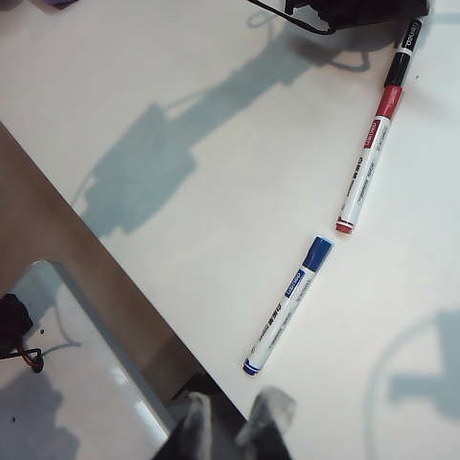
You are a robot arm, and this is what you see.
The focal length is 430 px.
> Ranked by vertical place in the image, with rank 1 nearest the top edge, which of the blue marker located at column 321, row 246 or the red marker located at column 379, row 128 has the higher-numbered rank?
the blue marker
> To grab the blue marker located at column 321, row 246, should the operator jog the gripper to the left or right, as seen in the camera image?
right
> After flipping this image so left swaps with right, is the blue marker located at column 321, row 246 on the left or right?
left
